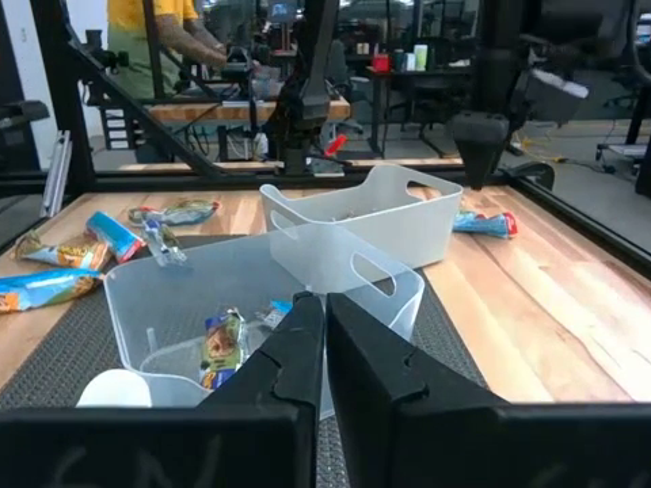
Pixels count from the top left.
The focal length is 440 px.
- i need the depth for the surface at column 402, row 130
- about 4742 mm
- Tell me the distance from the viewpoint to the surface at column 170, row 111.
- about 1641 mm
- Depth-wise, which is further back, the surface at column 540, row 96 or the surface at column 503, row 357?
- the surface at column 540, row 96
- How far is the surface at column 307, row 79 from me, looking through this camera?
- about 661 mm
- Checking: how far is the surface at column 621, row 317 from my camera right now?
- about 414 mm
